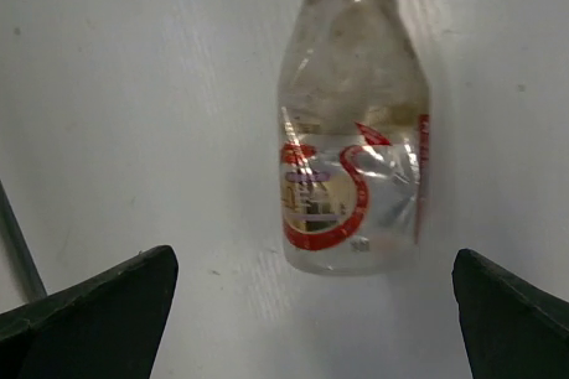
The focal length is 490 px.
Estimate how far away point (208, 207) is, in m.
0.25
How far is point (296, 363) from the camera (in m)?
0.27
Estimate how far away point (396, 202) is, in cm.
19.6
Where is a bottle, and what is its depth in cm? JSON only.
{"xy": [353, 92], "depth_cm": 19.0}
